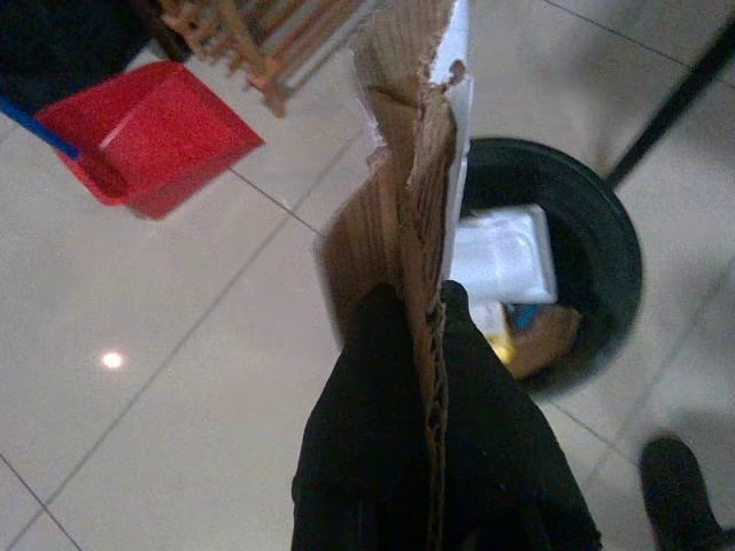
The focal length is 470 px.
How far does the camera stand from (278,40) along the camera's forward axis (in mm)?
797

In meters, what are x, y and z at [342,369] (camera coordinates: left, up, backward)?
(0.004, -0.014, -0.070)

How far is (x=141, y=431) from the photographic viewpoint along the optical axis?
68.4cm

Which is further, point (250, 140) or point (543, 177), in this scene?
point (250, 140)

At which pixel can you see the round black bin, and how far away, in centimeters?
(604,247), 44.4 centimeters

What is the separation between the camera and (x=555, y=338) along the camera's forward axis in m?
0.502

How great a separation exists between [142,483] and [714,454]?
76.2 centimetres

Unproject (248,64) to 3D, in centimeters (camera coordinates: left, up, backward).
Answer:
(19.3, 33.1, -73.3)

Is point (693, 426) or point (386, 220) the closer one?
point (386, 220)

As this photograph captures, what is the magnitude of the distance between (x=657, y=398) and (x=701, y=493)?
0.365 feet

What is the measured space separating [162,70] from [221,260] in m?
0.363

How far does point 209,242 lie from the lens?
74.7 centimetres

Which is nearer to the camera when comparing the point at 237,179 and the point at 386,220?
the point at 386,220

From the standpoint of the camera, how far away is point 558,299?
50.3 cm

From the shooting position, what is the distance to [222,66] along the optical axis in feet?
2.686

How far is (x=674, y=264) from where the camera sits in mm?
628

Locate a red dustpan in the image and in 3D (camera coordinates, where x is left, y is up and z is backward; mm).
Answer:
[145, 132], at (389, 244, -800)

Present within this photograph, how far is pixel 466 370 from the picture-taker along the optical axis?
0.066 metres

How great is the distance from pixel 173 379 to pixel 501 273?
0.506m
